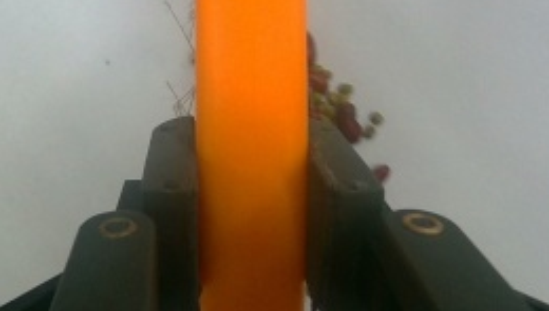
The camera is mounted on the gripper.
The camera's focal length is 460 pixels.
Which sits closer to the camera, the beans at [343, 115] or pixel [271, 94], in this frame? pixel [271, 94]
Find the depth of the handle at [250, 170]. I need it in m. 0.085
What's the distance to pixel [77, 214] from the camera position, in m? 0.179
How far away does pixel [436, 290] sit from the point where this was shot, in m? 0.061
